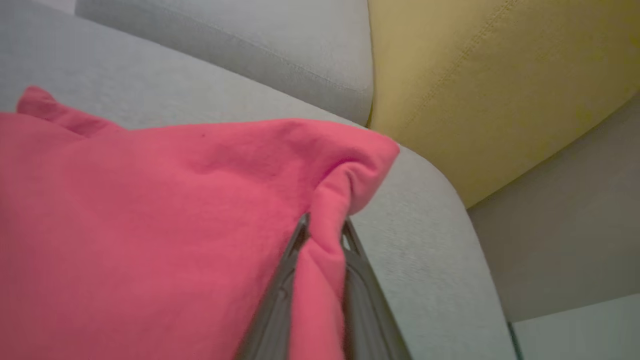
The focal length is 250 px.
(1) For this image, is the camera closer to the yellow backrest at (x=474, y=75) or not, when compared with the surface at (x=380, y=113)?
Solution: Yes
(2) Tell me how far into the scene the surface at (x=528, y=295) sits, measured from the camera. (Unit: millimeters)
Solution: Approx. 479 millimeters
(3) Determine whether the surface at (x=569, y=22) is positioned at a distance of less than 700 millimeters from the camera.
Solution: Yes
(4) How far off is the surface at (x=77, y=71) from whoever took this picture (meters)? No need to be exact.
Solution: Approx. 0.20 meters
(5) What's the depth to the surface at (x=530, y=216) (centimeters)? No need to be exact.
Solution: Approx. 47 centimeters
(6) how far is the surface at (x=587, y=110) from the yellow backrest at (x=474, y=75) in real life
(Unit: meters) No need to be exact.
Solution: Approx. 0.20 meters
